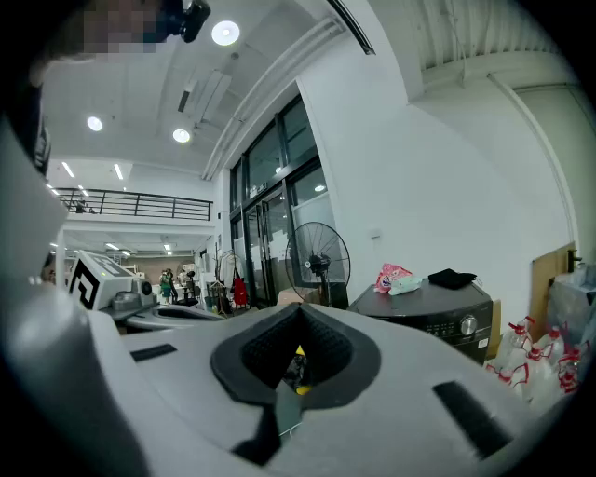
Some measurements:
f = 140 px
Operator: Work out how far the spot at pixel 424,281 is from the camera's viewpoint. Use feet. Just the number.
Robot: 2.1
Operator: depth from camera for the spot at pixel 317,267
Use feet. Just the number.
Robot: 4.2
Operator: Not the pixel distance, the real one: how far is the spot at pixel 317,267 from the spot at pixel 381,225? Use feet. Just the number.
Robot: 2.3
Operator: Estimate the camera's range to the spot at pixel 353,136. Use feet. Just the number.
Robot: 4.4
Operator: What's the distance from my viewpoint to the spot at pixel 204,242? Use feet. Just the number.
Robot: 16.5
Operator: Which of the two, the spot at pixel 381,225 or the spot at pixel 262,254, is further from the camera?
Robot: spot at pixel 262,254
Operator: What's the distance to the spot at pixel 238,276 from the camera position? Use feet. Just the number.
Robot: 9.7
